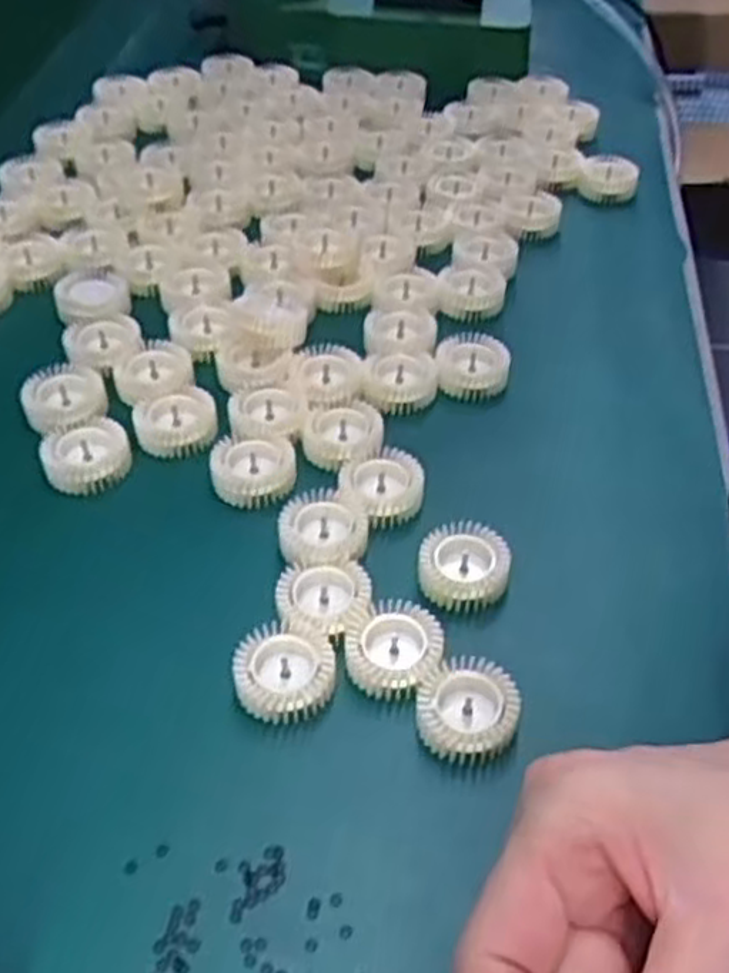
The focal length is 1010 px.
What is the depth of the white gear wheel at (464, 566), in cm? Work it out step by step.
Opposite edges: (417, 566), (511, 566)
Physical size ~ 3.3 cm
Apparent size = 511 - 417 = 94 px
Depth = focal length * physical size / apparent size = 1010 * 3.3 / 94 = 35.5 cm
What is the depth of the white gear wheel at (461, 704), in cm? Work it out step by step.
Opposite edges: (467, 657), (467, 764)
Physical size ~ 3.4 cm
Apparent size = 764 - 657 = 107 px
Depth = focal length * physical size / apparent size = 1010 * 3.4 / 107 = 32.1 cm
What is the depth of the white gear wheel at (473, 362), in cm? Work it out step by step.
Opposite edges: (435, 363), (511, 363)
Physical size ~ 3.3 cm
Apparent size = 511 - 435 = 76 px
Depth = focal length * physical size / apparent size = 1010 * 3.3 / 76 = 43.9 cm
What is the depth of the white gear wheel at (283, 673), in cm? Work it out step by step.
Opposite edges: (231, 673), (336, 673)
Physical size ~ 3.4 cm
Apparent size = 336 - 231 = 105 px
Depth = focal length * physical size / apparent size = 1010 * 3.4 / 105 = 32.7 cm
